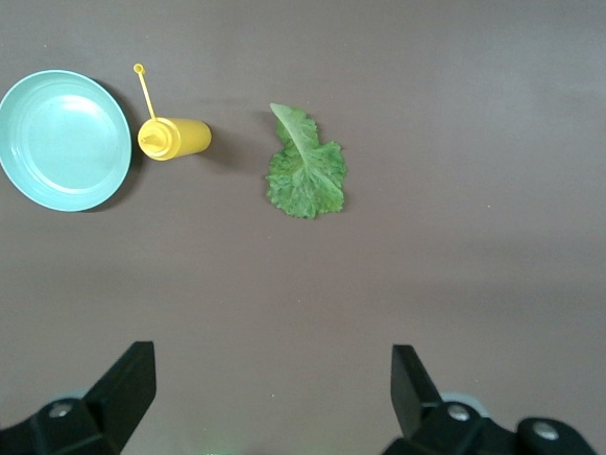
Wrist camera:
If this photo were rotated 180 degrees, which side of the green lettuce leaf near (307, 170) would the yellow squeeze bottle near (166, 139) be on: left or right?
right

If a divider is placed between the yellow squeeze bottle near (166, 139) and the green lettuce leaf near (307, 170), on which side of it in the image does the green lettuce leaf near (307, 170) end up, right or left?
right

